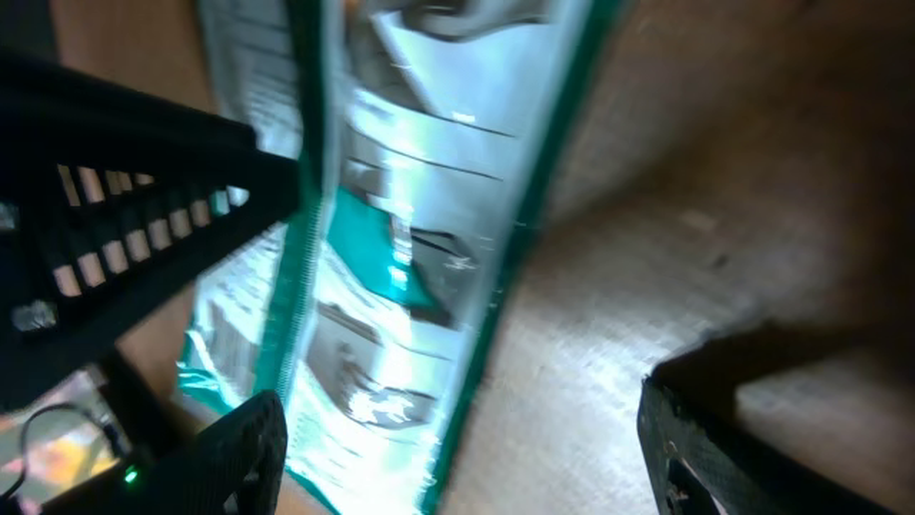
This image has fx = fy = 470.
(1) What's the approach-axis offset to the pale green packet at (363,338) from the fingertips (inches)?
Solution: It's 2.1 in.
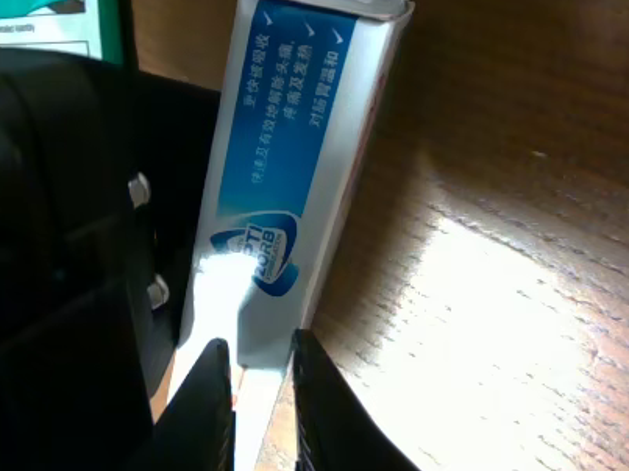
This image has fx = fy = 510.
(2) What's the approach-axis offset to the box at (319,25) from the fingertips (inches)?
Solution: It's 0.4 in.
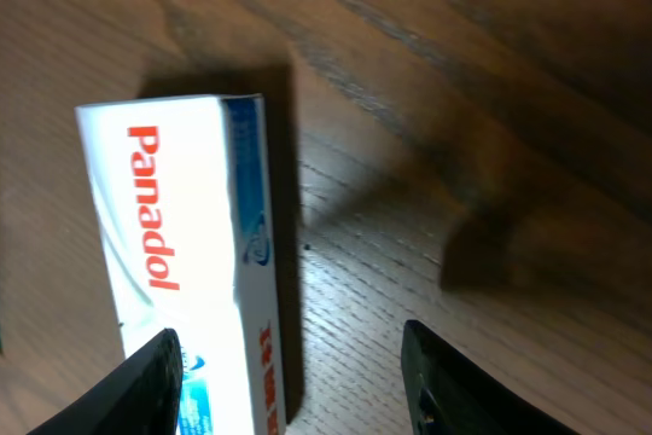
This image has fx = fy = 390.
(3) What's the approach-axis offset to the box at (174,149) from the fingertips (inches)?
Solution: It's 1.1 in.
